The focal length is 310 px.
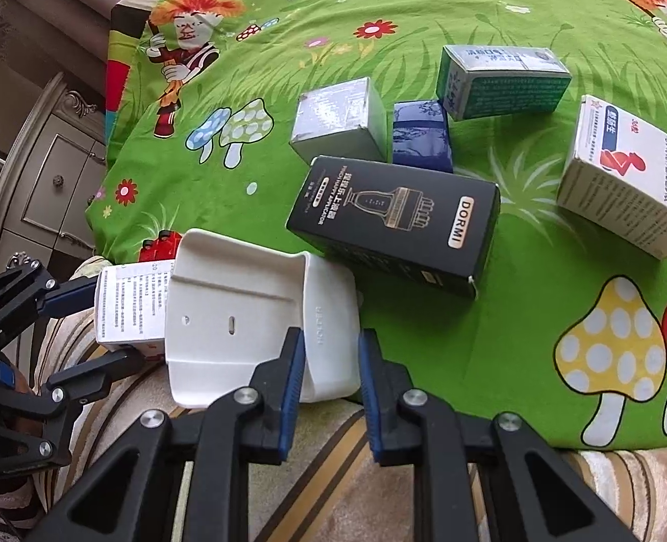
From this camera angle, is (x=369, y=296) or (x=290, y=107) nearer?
(x=369, y=296)

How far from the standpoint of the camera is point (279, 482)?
0.305 feet

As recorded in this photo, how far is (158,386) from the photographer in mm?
131

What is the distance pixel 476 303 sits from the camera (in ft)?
0.422

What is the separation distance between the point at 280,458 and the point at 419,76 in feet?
0.709

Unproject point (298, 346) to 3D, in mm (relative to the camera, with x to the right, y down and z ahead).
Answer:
(-12, 26, 106)

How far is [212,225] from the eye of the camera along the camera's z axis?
0.711ft

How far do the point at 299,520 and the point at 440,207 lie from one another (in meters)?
0.120

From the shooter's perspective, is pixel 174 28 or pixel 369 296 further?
pixel 174 28

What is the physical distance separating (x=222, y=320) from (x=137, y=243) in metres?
0.186

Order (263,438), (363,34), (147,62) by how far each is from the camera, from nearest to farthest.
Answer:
(263,438)
(363,34)
(147,62)

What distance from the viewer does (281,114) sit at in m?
0.220

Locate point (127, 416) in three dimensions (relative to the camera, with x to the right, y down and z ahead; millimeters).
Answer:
(-100, 73, 118)

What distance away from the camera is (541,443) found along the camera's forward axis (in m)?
0.057

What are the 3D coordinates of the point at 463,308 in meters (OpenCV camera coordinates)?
(0.057, 0.017, 0.131)

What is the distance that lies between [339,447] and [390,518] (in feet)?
0.118

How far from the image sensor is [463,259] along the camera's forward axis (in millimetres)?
99

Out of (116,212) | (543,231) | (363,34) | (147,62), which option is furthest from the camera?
(147,62)

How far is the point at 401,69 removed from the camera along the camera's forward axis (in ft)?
0.599

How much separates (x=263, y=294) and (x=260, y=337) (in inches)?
0.72

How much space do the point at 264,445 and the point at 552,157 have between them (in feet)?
0.567

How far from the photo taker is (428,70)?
17.2 centimetres

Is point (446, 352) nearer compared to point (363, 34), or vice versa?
point (446, 352)
